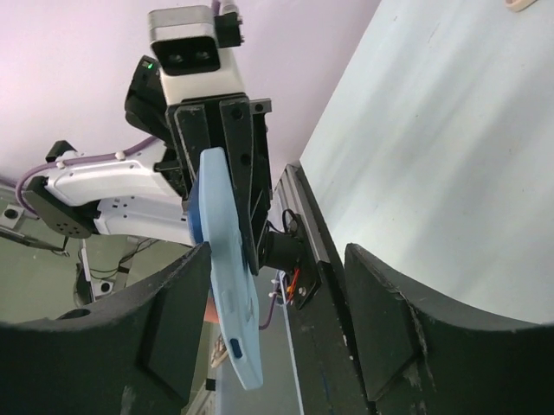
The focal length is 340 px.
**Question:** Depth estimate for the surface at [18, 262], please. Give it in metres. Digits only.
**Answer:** 0.859

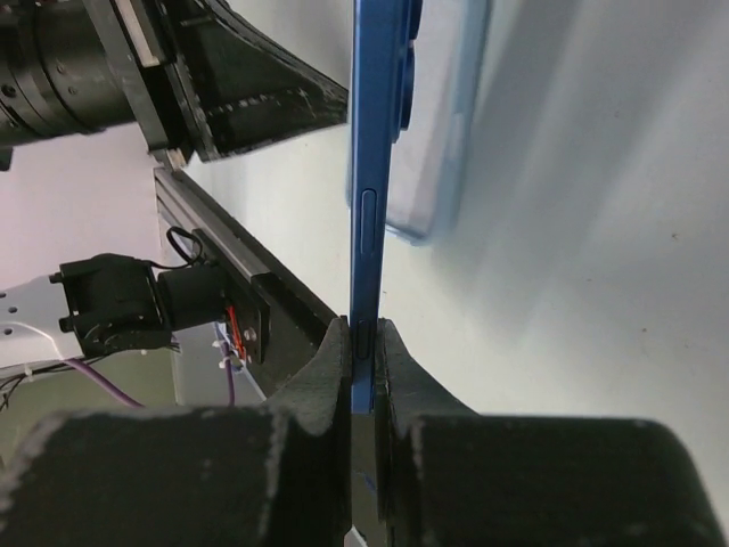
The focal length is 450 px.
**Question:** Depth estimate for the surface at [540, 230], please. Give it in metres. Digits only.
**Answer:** 0.171

